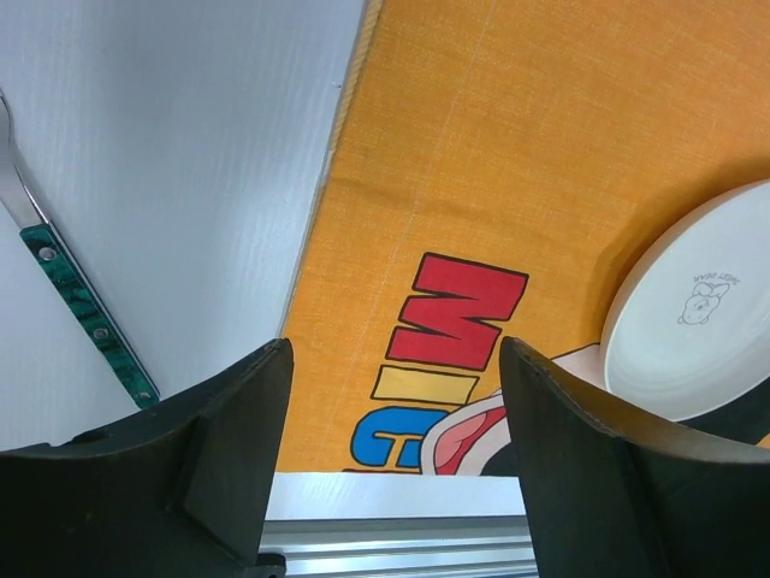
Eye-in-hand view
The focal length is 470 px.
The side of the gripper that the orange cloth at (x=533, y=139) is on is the right.
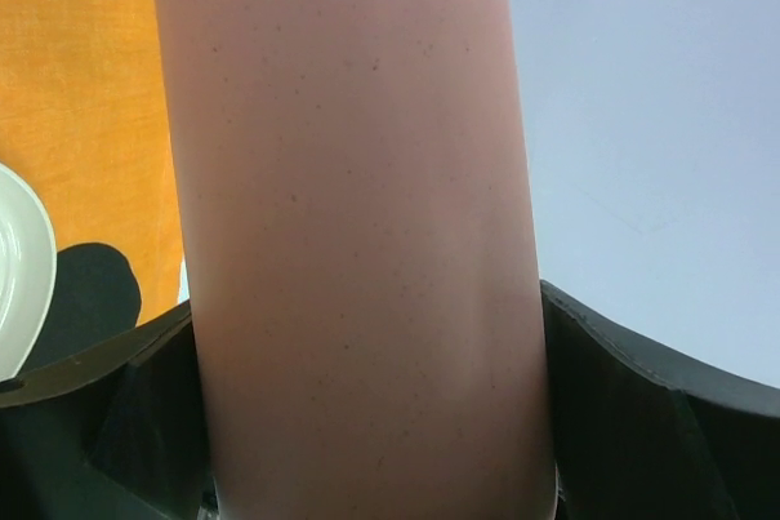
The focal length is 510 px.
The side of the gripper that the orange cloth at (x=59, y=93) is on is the left.
